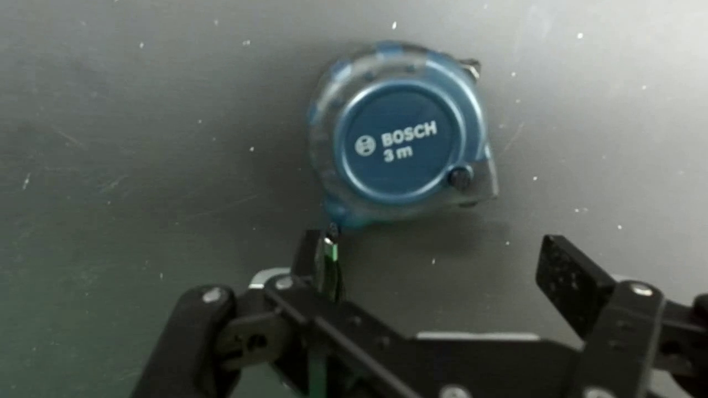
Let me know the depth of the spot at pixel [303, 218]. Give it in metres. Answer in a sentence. From where the picture was taken, the spot at pixel [303, 218] is about 0.173m away.
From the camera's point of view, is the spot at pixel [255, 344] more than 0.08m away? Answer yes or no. Yes.
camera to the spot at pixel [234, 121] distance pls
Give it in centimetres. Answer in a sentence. From the viewpoint of this photo, the spot at pixel [234, 121] is 15.8cm away.
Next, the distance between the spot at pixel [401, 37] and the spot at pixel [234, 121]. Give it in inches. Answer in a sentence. The vector from the spot at pixel [401, 37] to the spot at pixel [234, 121] has a length of 2.8in.
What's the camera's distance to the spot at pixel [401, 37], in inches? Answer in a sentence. Along the camera's viewing axis, the spot at pixel [401, 37] is 5.9in out.
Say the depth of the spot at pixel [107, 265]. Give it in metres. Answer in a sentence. The z-distance from the camera to the spot at pixel [107, 265] is 0.178m.
